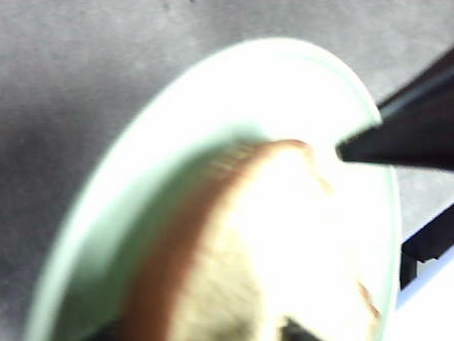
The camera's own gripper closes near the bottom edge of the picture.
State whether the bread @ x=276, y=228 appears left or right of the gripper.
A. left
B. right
B
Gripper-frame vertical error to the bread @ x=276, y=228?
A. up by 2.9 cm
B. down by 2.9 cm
A
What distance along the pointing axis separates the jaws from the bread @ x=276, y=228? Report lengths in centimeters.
0.8 cm
